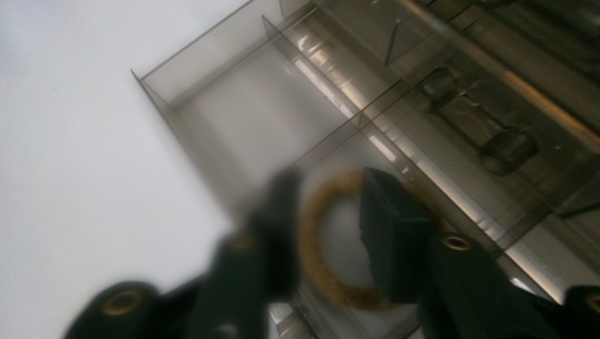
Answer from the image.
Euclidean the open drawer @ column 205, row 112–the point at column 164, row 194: 4.7 cm
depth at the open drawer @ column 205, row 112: 16.0 cm
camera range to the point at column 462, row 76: 8.7 cm
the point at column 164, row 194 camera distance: 14.7 cm
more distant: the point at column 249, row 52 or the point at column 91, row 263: the point at column 249, row 52
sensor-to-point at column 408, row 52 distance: 10.1 cm
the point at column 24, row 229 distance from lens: 15.0 cm
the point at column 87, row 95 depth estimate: 17.4 cm
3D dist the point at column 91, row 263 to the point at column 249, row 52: 13.1 cm
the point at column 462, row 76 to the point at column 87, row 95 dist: 18.9 cm
